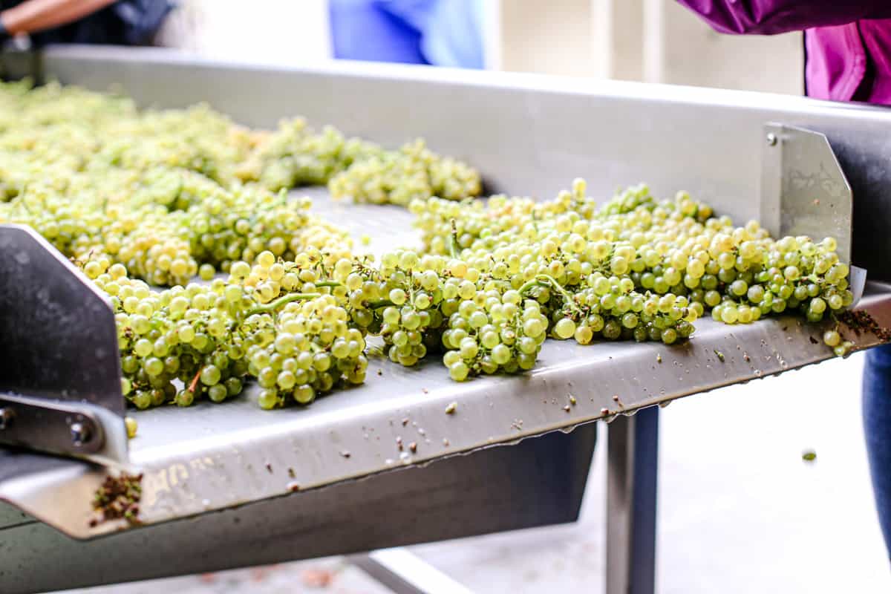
Work out how far the grape stem at (281, 302) is from the camera's viewpoint.
About 34.1 inches.
How long is the grape bunch at (405, 177)?
About 6.1 inches.
i need the depth for the grape bunch at (405, 177)
About 56.3 inches.
